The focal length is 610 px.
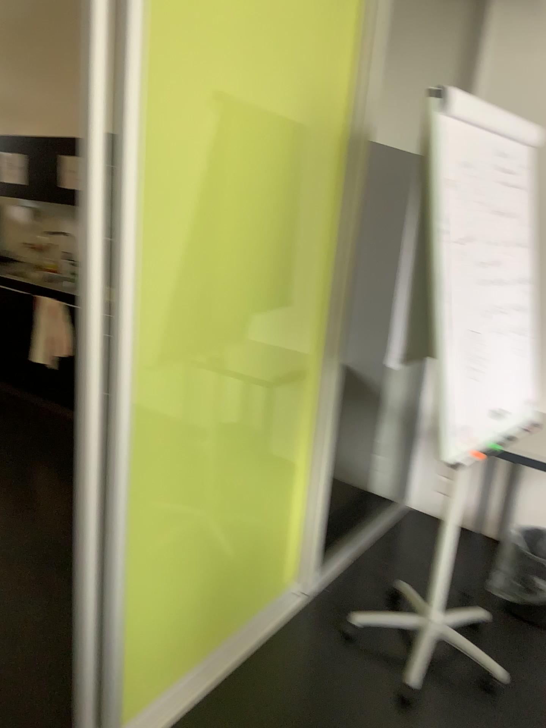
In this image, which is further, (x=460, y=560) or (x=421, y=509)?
(x=421, y=509)

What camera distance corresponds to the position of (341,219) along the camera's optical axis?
211 cm

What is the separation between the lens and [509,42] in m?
2.78

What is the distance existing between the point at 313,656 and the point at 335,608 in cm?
30

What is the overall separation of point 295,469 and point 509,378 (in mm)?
814

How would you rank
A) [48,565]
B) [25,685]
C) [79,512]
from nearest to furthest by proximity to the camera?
[79,512], [25,685], [48,565]

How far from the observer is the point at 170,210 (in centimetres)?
148

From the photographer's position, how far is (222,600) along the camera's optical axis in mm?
2146

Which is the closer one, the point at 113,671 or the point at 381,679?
the point at 113,671

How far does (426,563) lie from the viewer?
2.90 m

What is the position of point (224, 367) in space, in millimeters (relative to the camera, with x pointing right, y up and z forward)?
(-143, -33, 1832)

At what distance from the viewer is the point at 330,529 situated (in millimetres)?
3061

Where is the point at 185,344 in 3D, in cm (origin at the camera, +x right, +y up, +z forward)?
(-23, 3, 161)

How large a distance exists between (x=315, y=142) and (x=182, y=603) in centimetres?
150

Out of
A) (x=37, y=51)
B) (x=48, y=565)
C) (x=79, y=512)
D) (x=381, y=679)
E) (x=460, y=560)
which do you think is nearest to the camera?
(x=79, y=512)

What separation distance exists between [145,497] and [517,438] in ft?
4.64

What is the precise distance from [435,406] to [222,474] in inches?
62.7

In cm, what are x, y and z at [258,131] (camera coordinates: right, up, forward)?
(-4, 63, 170)

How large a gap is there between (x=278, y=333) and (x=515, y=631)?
1.59 meters

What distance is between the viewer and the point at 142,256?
143 cm

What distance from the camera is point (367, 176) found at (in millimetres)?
3010

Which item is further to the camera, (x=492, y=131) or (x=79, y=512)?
(x=492, y=131)

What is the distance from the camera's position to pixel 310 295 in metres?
2.07
